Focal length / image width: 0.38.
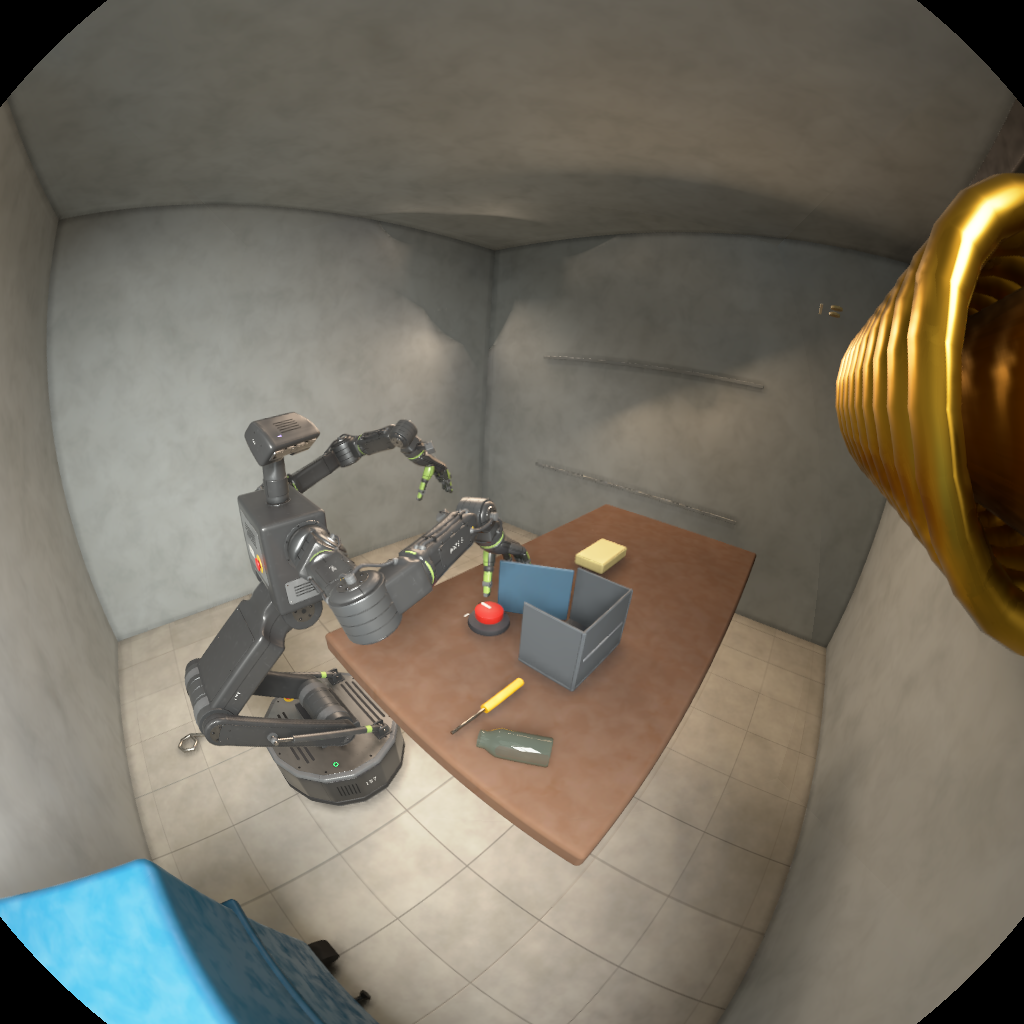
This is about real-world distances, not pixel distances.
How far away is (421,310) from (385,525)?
163.3cm

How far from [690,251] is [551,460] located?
1849 millimetres

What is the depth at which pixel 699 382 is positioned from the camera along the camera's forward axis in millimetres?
2134

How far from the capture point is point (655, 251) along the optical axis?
2036 mm

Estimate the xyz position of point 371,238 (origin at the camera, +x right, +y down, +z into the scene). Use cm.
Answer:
(-92.5, -180.0, 204.0)

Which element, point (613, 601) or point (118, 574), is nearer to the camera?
point (613, 601)

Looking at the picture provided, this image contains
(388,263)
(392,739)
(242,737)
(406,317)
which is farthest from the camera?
(406,317)

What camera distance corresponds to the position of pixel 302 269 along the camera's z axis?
5.906ft

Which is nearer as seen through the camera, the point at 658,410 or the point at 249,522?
the point at 249,522

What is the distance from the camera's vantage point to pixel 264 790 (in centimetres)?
100.6

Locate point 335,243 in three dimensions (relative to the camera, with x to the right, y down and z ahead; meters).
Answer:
(-1.099, -1.672, 1.880)

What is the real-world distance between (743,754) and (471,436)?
2.992 metres

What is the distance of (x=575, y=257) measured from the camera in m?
2.409

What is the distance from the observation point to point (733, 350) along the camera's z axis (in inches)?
76.14

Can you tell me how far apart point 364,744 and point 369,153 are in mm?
2353

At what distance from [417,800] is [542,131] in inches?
100.80

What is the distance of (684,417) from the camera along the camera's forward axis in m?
2.261

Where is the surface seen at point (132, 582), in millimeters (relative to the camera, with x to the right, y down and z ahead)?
(-2188, 407, 1490)

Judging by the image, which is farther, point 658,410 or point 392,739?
point 658,410

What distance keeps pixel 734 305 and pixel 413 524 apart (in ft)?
9.169

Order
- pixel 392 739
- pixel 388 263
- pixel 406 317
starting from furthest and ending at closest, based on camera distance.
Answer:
pixel 406 317 → pixel 388 263 → pixel 392 739

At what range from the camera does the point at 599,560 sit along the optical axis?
3.753 ft

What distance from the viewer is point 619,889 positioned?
0.809 m
